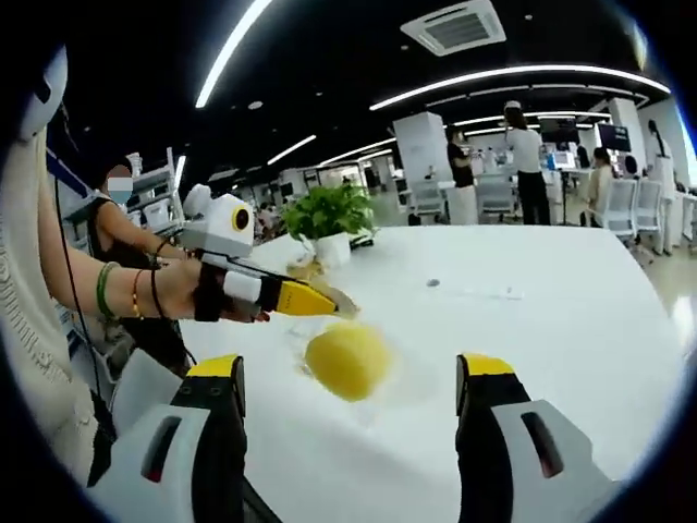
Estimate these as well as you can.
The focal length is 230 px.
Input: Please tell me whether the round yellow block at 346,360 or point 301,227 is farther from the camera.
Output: Point 301,227 sits farther back.
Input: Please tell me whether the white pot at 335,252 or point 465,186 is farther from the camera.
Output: Point 465,186 sits farther back.
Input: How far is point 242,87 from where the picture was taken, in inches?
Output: Estimated at 88.0 in.
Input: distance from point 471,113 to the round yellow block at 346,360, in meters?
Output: Looks like 6.455 m.
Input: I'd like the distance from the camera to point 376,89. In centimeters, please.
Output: Looks like 326.0 cm.
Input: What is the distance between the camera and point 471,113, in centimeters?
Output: It's 441.7 cm away.
